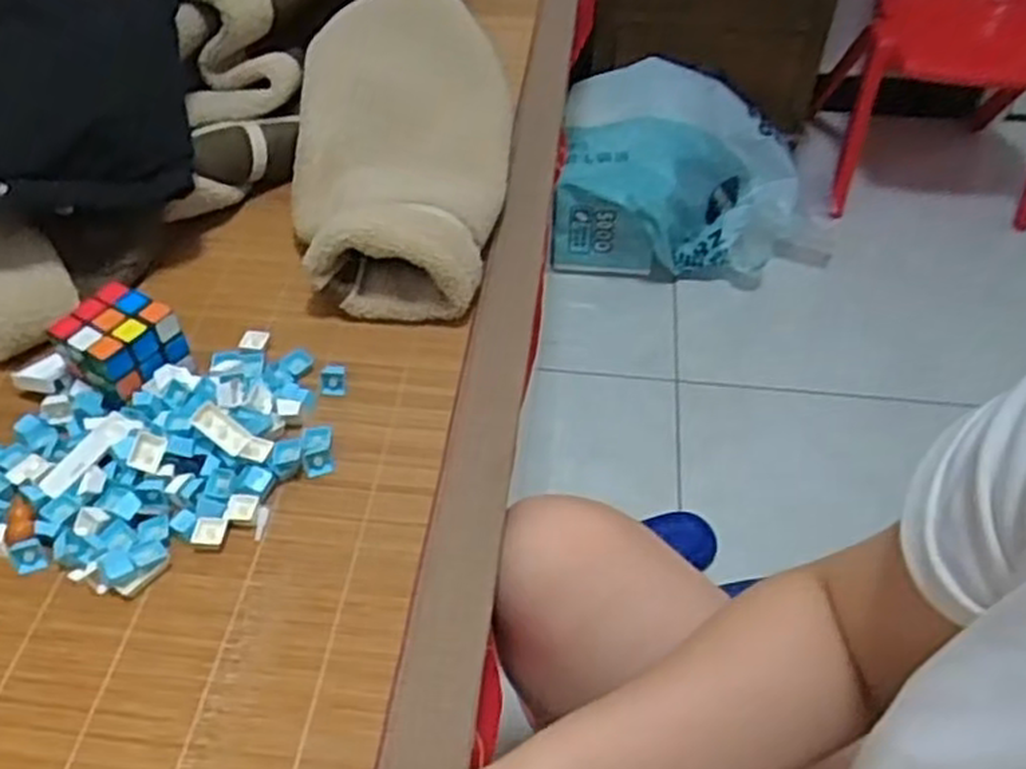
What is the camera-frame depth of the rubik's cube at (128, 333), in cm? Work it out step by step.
Edges: (73, 372), (169, 306)
True size across the view ≈ 8.0 cm
Apparent size = sqrt((169 - 73)^2 + (372 - 306)^2) = 116 px
Focal length ≈ 850 px
Depth = focal length * true size / apparent size = 850 * 8.0 / 116 = 58.6 cm
